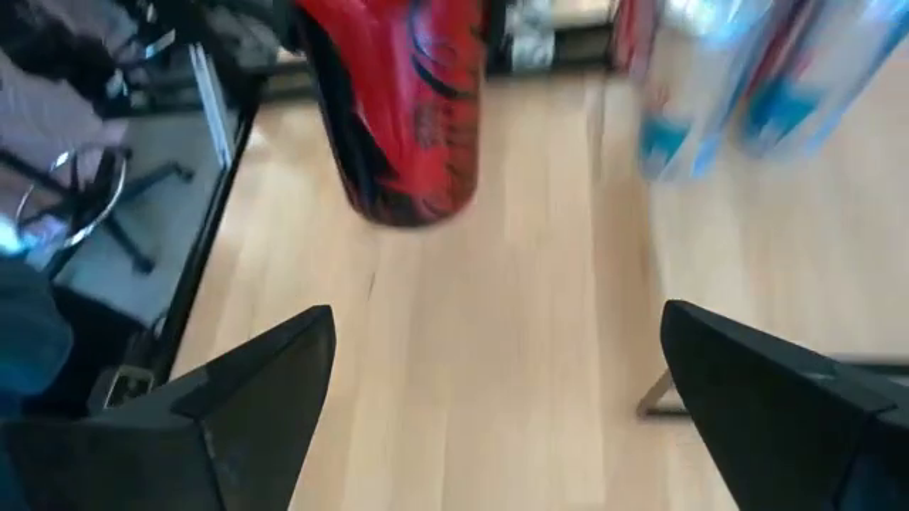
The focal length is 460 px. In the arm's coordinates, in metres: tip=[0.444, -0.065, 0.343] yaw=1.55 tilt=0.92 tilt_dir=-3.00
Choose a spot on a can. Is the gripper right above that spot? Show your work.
Can: pixel (847, 33)
Spot straight below the gripper: (551, 477)
Error right in the picture ≈ 0.175 m
Error up in the picture ≈ 0.178 m
Picture right, in the arm's axes = (cos(yaw), sin(yaw)) = (cos(1.55), sin(1.55)) = (0.021, 1.000)
Picture up, in the arm's axes = (-sin(yaw), cos(yaw)) = (-1.000, 0.021)
Move = error right · picture right + error up · picture up = 0.175 · (0.021, 1.000) + 0.178 · (-1.000, 0.021) = (-0.174, 0.179) m
Goal = tip + move = (0.444, -0.065) + (-0.174, 0.179) = (0.270, 0.114) m
Distance to move = √((-0.174)² + 0.179²) = 0.250 m
Lined up (within 0.02 m)? 0.250 ≥ 0.02, so no
